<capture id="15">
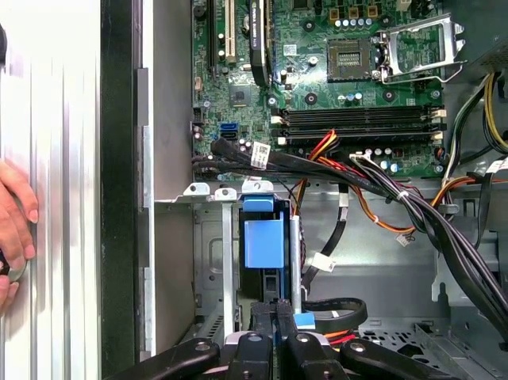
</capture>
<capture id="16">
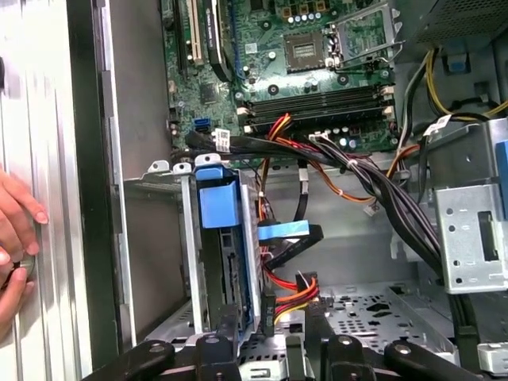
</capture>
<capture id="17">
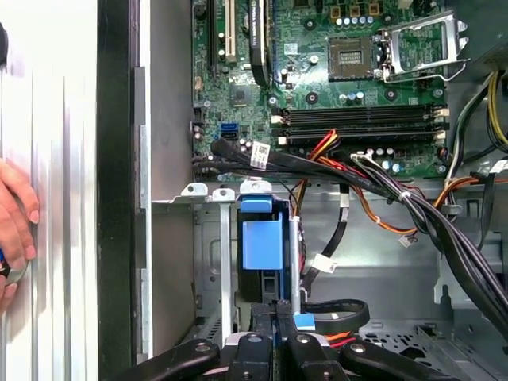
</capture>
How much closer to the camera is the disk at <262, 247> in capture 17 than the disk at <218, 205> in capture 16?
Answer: 3.5 cm.
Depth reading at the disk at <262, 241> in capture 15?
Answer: Approximately 17.2 cm.
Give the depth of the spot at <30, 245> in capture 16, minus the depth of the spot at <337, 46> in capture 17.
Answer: 7.1 cm.
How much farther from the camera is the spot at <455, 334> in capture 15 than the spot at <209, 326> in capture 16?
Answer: 8.2 cm.
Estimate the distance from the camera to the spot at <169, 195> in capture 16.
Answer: Approximately 34.2 cm.
